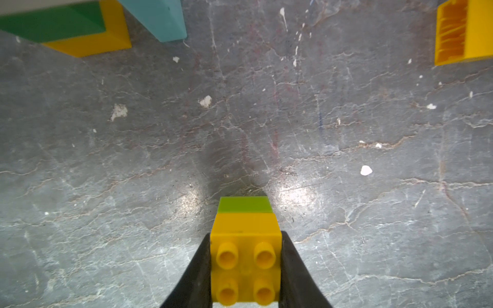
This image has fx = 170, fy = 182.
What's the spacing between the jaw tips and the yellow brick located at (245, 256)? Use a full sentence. The yellow brick located at (245, 256) sits 2.3 centimeters from the gripper's fingertips.
